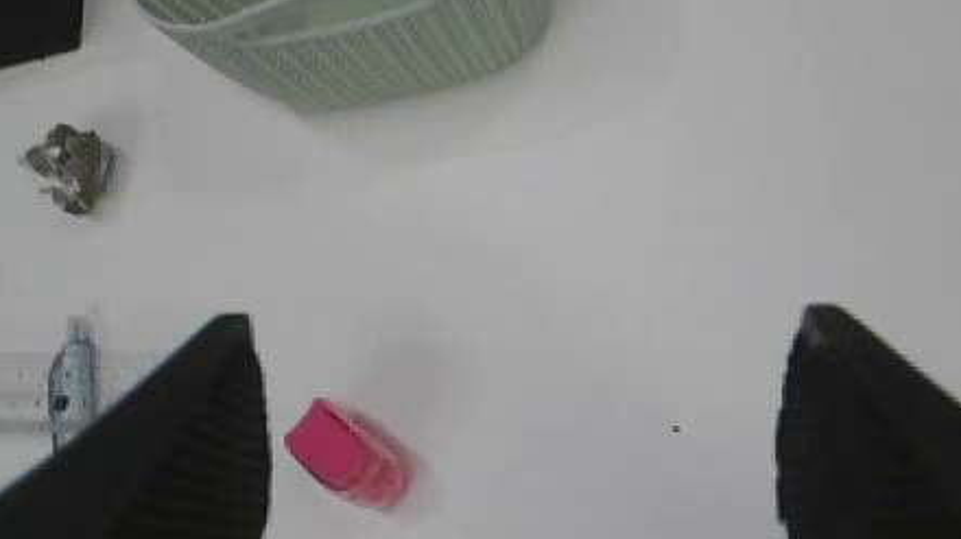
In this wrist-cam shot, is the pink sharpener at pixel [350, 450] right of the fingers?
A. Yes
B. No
B. No
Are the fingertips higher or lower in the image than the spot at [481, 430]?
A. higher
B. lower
A. higher
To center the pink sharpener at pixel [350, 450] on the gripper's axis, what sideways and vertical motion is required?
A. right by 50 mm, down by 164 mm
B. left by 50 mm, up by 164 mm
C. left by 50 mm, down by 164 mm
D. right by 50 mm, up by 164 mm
C. left by 50 mm, down by 164 mm
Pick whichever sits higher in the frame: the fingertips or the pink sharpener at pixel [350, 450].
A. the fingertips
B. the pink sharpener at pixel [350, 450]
A. the fingertips
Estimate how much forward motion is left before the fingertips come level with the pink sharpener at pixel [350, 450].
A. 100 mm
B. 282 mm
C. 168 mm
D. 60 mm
C. 168 mm
